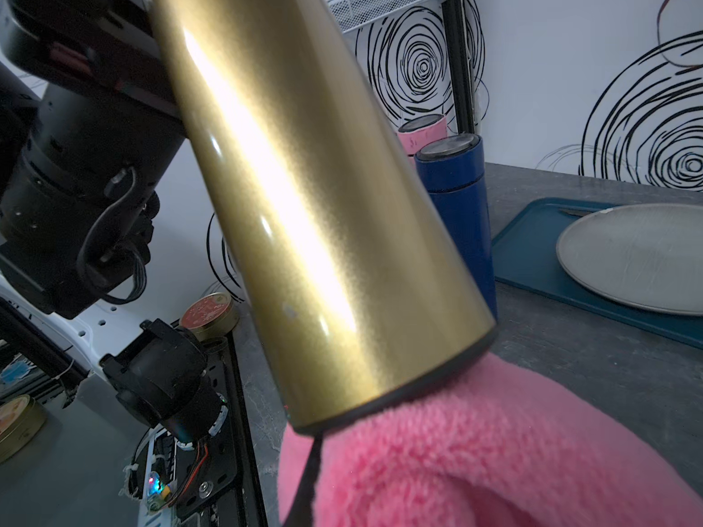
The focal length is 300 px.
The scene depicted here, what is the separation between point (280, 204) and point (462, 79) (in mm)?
836

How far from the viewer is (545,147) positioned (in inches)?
26.23

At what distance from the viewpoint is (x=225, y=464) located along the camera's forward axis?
0.347m

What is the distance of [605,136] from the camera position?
561 millimetres

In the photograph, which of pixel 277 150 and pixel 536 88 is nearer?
pixel 277 150

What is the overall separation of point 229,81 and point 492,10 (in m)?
0.796

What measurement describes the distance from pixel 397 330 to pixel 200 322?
551 mm

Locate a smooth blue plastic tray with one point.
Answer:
(531,260)

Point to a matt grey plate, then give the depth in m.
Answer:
[676, 255], 0.363 m

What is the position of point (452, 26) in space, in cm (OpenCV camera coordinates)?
(23.2, -50.8, 69.4)

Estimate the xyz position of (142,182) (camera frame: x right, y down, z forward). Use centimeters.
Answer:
(-11.2, -4.0, 16.2)

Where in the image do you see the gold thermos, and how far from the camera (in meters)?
[300, 204], 0.077 meters

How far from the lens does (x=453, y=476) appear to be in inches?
2.24

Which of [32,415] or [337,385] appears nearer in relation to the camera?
[337,385]

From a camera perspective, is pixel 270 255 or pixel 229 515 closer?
pixel 270 255

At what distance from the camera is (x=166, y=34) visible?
9.5 centimetres

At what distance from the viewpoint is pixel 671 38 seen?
441mm

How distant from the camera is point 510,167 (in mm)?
717

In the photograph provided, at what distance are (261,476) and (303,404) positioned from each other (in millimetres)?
331

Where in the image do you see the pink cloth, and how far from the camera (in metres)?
(488, 462), 0.056 metres

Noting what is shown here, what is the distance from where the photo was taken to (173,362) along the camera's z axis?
0.333 meters
